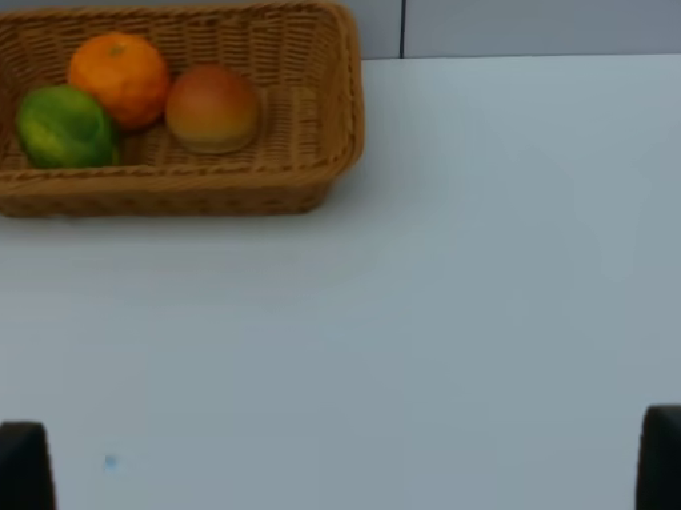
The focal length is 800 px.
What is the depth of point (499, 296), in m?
0.511
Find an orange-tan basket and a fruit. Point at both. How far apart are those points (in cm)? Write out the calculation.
Orange-tan basket: at (296, 48), depth ≈ 62.6 cm
Fruit: at (115, 65), depth ≈ 57.5 cm
Offset in the image plane ≈ 13.0 cm
Depth offset = 62.6 - 57.5 = 5.1 cm
Straight-line distance = sqrt(offset in the image plane^2 + depth offset^2) = sqrt(13.0^2 + 5.1^2) = 14.0 cm
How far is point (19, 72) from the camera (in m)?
0.637
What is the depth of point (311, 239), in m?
0.553
